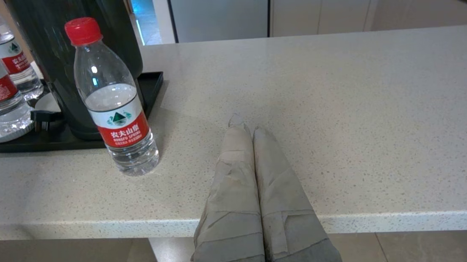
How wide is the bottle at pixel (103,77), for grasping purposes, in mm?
About 61 millimetres
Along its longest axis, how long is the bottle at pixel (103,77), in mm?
About 202 millimetres
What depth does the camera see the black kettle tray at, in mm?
About 462 millimetres
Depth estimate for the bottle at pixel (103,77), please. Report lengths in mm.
About 292 millimetres
